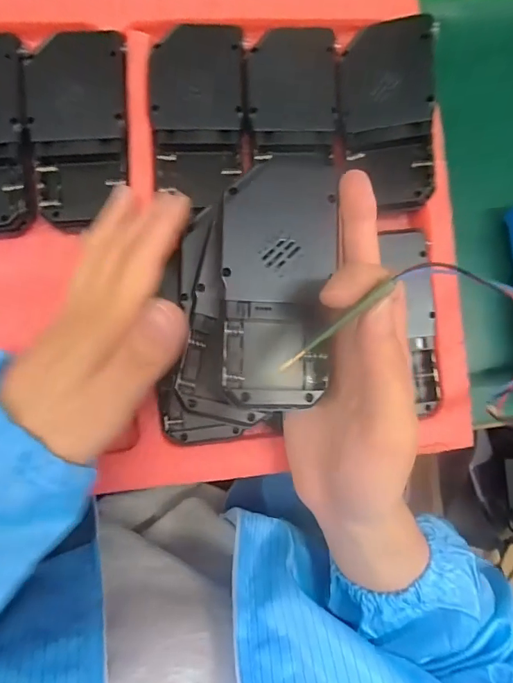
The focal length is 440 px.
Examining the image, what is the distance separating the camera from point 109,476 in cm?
24.9

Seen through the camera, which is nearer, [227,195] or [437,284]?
[227,195]

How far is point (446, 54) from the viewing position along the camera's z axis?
35.9 centimetres

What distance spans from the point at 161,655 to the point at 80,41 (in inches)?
14.09

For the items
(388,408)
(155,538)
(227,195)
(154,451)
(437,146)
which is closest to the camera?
(388,408)

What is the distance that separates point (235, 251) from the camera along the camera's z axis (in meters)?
0.203

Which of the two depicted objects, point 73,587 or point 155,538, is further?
point 155,538

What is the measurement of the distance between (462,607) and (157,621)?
0.178 m

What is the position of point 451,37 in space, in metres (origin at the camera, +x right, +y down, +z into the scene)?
(0.157, -0.245, 0.352)

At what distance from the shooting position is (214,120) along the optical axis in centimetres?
27.0

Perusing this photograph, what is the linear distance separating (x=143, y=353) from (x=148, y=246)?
7.4 cm

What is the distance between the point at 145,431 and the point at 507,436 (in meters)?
0.608

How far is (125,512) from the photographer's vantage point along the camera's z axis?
396mm

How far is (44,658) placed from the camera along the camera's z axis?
225 millimetres

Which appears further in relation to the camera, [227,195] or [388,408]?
[227,195]

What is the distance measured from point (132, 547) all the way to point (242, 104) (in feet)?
1.052

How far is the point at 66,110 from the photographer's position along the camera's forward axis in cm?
26.0

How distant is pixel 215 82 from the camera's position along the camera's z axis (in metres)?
0.269

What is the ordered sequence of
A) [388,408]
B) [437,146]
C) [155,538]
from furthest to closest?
[155,538]
[437,146]
[388,408]

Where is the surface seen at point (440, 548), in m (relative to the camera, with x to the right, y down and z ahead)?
(0.111, 0.125, 0.263)

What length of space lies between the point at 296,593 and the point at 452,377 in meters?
0.161

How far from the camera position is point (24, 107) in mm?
256

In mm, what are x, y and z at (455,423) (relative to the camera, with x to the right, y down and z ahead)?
(126, 52, 277)
